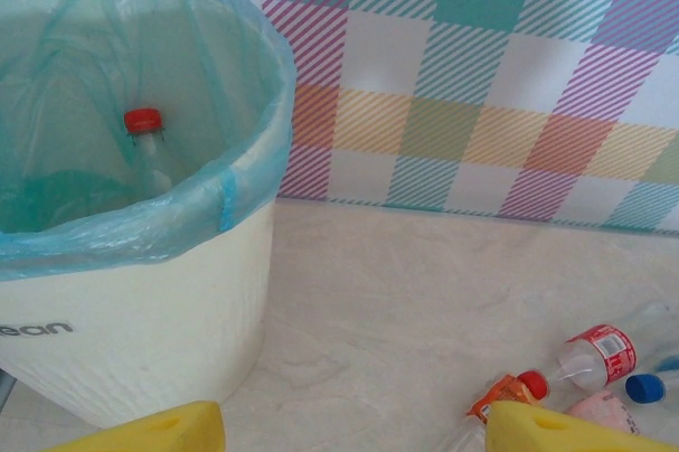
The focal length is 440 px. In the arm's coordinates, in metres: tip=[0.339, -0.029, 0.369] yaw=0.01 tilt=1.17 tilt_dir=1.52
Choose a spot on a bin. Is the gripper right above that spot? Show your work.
Bin: pixel (168, 325)
Spot straight below the gripper: below the picture
Offset right in the picture: about -0.090 m
Offset up in the picture: about 0.107 m
Picture right, in the arm's axes = (cos(yaw), sin(yaw)) = (cos(0.01), sin(0.01)) = (1.000, 0.010)
Picture up, in the arm's axes = (-sin(yaw), cos(yaw)) = (-0.010, 1.000)
Move = offset right * picture right + offset up * picture up = -0.090 * (1.000, 0.010) + 0.107 * (-0.010, 1.000) = (-0.091, 0.106) m
New position = tip + move = (0.339, -0.029) + (-0.091, 0.106) = (0.248, 0.077) m
Length of the move = sqrt((-0.091)^2 + 0.106^2) = 0.140 m
Lined up (within 0.02 m)? 0.140 >= 0.02, so no
